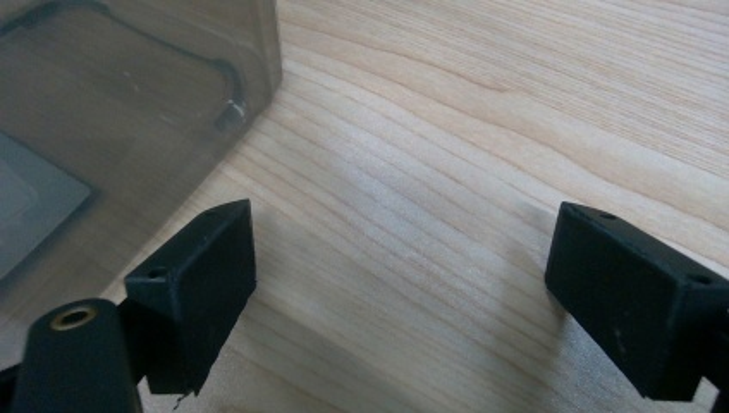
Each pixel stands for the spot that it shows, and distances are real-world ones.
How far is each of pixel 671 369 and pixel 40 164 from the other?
0.169 metres

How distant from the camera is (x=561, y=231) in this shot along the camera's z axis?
0.278 feet

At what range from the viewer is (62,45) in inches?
5.71

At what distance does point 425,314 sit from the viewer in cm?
9.7

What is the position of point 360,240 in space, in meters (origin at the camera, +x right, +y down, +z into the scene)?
(-0.001, 0.010, 0.107)

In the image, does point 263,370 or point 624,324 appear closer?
point 624,324

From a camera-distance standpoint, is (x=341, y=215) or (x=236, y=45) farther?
(x=236, y=45)

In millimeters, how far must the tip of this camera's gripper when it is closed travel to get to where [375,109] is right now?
44

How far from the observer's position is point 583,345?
93mm

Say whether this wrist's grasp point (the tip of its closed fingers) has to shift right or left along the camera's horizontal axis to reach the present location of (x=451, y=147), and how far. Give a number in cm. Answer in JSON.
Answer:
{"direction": "right", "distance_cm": 2.0}

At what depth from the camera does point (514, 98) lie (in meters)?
0.132

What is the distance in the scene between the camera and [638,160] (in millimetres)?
119

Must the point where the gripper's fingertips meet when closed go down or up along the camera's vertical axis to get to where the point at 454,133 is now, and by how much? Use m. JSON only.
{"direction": "up", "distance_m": 0.031}

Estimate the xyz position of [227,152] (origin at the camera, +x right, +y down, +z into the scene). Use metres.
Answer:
(-0.044, -0.017, 0.121)

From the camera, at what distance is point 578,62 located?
0.140 m

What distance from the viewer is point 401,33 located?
14.8 centimetres

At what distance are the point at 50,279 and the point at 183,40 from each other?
0.098 meters

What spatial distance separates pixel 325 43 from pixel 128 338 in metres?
0.122

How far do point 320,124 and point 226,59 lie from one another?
0.161ft

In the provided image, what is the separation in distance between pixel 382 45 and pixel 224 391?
127 millimetres

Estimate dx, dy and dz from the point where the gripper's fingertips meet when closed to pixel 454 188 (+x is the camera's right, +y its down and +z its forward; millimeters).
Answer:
(19, -12, 2)

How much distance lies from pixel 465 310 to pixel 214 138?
0.095m

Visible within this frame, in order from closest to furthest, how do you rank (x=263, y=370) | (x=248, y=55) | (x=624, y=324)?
(x=624, y=324)
(x=263, y=370)
(x=248, y=55)

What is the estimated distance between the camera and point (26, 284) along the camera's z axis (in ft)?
0.330

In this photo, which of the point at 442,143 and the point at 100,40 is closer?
the point at 442,143

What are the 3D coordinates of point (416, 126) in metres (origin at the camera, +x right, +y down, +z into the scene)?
(0.018, -0.027, 0.126)

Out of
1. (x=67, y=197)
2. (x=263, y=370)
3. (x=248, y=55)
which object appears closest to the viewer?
(x=263, y=370)
